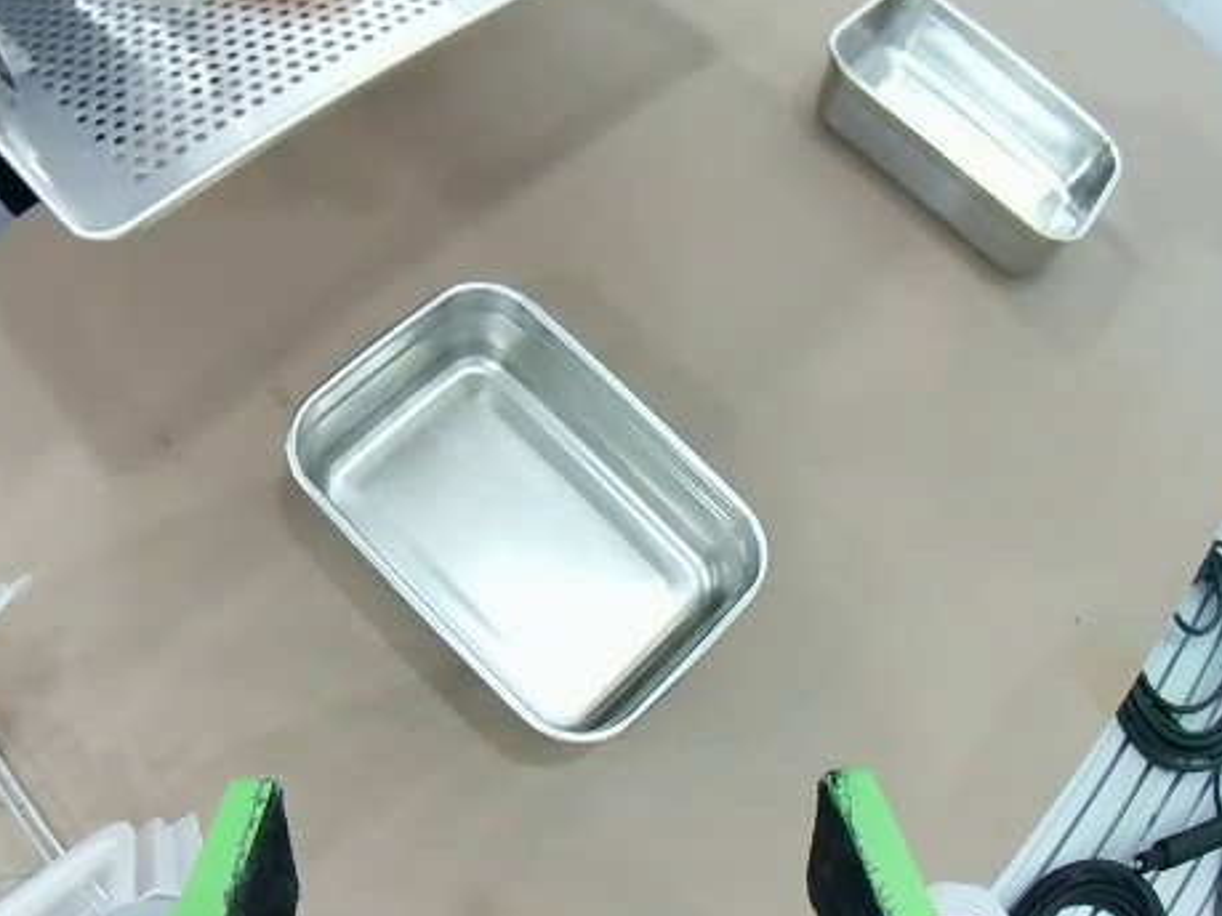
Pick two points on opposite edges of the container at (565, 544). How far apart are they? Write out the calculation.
Actual size ~ 13.0 cm
Opposite edges: (420, 611), (633, 398)
Size in the image = sqrt((633 - 420)**2 + (611 - 398)**2) = 301 px
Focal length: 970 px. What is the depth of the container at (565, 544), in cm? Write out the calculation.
Depth = focal length * actual size / size in the image = 970 * 13.0 / 301 = 41.9 cm
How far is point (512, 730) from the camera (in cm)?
40.7
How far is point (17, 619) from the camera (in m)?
0.400
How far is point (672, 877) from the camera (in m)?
0.394
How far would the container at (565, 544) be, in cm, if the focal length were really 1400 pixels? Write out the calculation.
Depth = focal length * actual size / size in the image = 1400 * 13.0 / 301 = 60.5 cm
